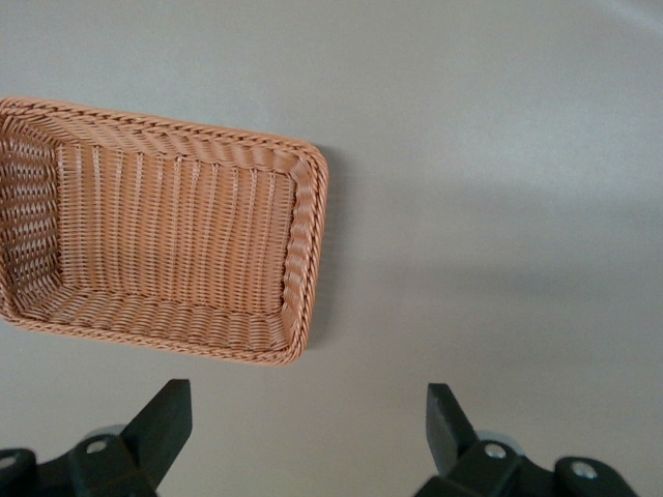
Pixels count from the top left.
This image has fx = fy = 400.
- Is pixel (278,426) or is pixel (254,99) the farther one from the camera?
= pixel (278,426)
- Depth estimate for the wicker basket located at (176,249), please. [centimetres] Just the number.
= 47.6
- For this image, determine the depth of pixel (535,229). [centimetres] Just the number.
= 47.5
